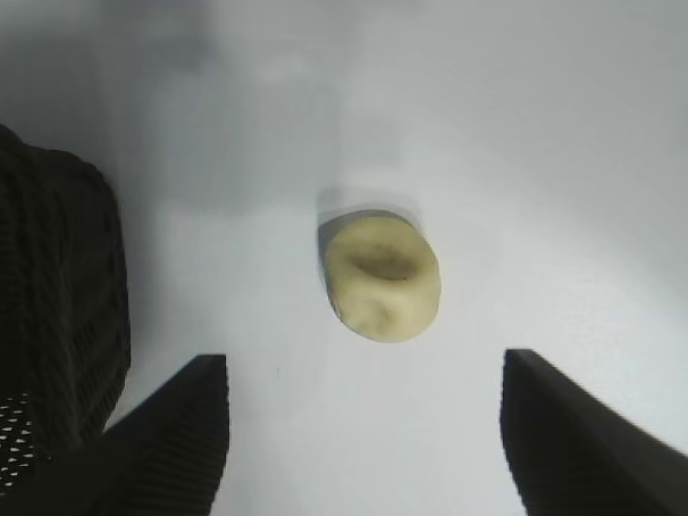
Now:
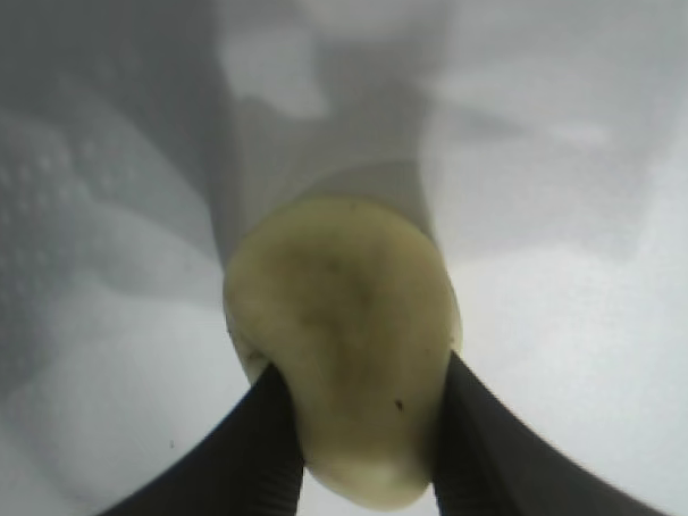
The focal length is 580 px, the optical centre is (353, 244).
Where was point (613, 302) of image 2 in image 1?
[508, 273]
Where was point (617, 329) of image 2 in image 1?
[512, 288]
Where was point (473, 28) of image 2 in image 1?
[439, 146]
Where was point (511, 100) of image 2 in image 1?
[455, 175]
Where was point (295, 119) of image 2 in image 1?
[363, 181]
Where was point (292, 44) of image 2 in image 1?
[365, 150]
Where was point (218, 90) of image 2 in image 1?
[331, 168]
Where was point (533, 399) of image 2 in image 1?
[475, 332]
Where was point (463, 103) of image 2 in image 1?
[435, 176]
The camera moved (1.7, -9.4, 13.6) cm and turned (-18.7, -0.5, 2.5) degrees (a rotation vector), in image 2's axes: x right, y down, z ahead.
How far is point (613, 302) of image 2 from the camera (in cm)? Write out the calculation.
In image 1: (508, 273)
Lens distortion: small
With the camera's turn undone = (508, 273) rotated by (18.7, 0.5, -2.5) degrees = (517, 72)
Disparity in y = 72 - 302 = -230 px
Pixels from centre = 72 - 244 = -172 px
Depth = (focal length · move down - pixels from centre · move ahead) / disparity = (580 · (-9.4) - (-172) · 13.6) / (-230) = (-5452 - (-2339.2)) / (-230) = -3112.8 / (-230) = 13.5 cm
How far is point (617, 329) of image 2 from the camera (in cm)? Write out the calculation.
In image 1: (512, 288)
Lens distortion: small
With the camera's turn undone = (512, 288) rotated by (18.7, 0.5, -2.5) degrees = (520, 88)
Disparity in y = 88 - 329 = -241 px
Pixels from centre = 88 - 244 = -156 px
Depth = (focal length · move down - pixels from centre · move ahead) / disparity = (580 · (-9.4) - (-156) · 13.6) / (-241) = (-5452 - (-2121.6)) / (-241) = -3330.4 / (-241) = 13.8 cm
